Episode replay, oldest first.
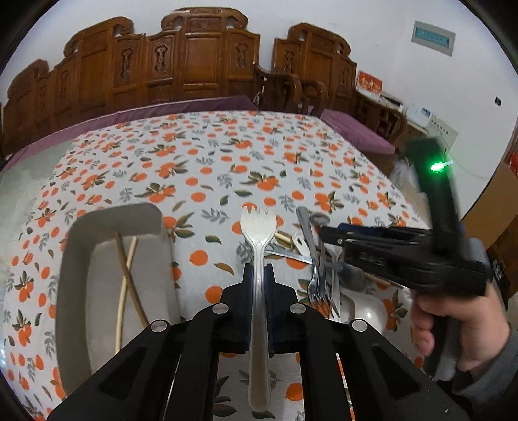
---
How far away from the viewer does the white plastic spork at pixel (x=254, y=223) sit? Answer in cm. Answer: 14.9 cm
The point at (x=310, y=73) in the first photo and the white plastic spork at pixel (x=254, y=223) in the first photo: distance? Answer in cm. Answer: 143.1 cm
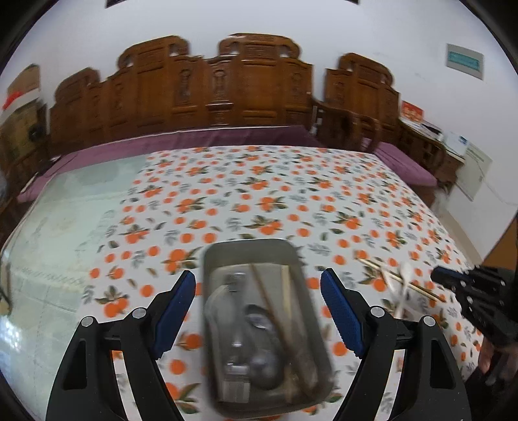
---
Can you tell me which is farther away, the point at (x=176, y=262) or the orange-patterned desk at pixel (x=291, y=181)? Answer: the orange-patterned desk at pixel (x=291, y=181)
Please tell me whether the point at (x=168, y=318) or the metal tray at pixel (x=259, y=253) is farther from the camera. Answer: the metal tray at pixel (x=259, y=253)
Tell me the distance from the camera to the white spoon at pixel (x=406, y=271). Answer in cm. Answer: 29.0 cm
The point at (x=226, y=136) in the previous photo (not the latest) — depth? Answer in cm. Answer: 43.2 cm
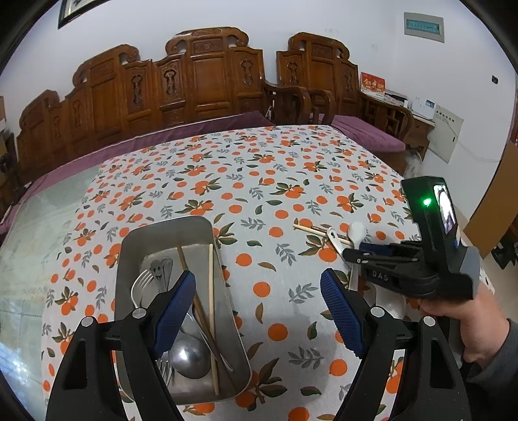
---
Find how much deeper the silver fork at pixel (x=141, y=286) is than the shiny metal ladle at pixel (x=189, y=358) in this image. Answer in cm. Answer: 5.3 cm
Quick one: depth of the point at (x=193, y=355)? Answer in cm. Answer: 16.6 cm
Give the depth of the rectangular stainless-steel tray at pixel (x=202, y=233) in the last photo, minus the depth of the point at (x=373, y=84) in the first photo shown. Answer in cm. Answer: -92.1 cm
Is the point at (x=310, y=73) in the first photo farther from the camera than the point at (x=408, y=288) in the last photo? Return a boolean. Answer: true
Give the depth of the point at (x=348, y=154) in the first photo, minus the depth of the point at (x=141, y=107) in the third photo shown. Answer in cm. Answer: -44.5 cm
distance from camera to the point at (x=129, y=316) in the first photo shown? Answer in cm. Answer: 15.6 cm
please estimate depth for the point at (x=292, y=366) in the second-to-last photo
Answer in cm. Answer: 18.6 cm
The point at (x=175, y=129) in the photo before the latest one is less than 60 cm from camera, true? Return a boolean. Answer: false
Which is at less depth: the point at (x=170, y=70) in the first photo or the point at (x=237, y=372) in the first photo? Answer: the point at (x=237, y=372) in the first photo
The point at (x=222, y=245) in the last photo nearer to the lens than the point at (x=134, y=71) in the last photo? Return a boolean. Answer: true
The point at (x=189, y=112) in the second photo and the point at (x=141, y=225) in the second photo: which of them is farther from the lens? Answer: the point at (x=189, y=112) in the second photo
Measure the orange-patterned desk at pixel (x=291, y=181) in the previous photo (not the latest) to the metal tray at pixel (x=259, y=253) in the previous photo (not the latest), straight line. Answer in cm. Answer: 25.5 cm
